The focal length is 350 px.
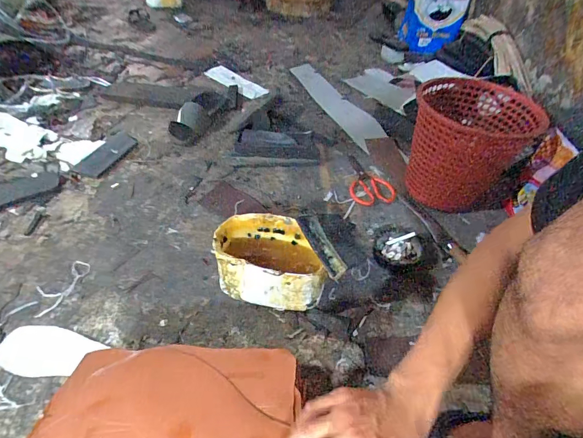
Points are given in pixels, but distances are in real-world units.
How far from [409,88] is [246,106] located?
0.576 meters

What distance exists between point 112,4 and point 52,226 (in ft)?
5.521

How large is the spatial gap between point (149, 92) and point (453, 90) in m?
0.988

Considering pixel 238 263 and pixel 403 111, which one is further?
pixel 403 111

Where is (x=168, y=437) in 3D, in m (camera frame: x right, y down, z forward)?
(-0.138, 0.244, 0.387)

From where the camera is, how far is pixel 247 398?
0.420m

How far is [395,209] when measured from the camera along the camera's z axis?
2.774 feet

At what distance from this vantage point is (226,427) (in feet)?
1.298

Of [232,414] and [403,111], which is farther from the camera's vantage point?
[403,111]

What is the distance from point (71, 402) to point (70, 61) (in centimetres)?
143.0

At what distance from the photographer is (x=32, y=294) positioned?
0.642m

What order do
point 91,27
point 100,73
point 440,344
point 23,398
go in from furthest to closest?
point 91,27, point 100,73, point 23,398, point 440,344

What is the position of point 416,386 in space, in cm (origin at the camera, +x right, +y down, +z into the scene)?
(13.0, 17.5, 36.2)

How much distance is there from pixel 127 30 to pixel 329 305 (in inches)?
68.19

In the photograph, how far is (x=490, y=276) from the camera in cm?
39.2

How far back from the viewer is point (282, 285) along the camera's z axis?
0.569m

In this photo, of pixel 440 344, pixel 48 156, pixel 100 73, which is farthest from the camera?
pixel 100 73

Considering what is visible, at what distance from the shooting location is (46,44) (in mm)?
1415

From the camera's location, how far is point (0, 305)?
2.067 ft

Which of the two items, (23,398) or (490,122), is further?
(490,122)

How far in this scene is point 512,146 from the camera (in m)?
0.802

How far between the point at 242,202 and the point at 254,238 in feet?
0.606

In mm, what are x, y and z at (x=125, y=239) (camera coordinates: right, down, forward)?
(-357, 45, 747)
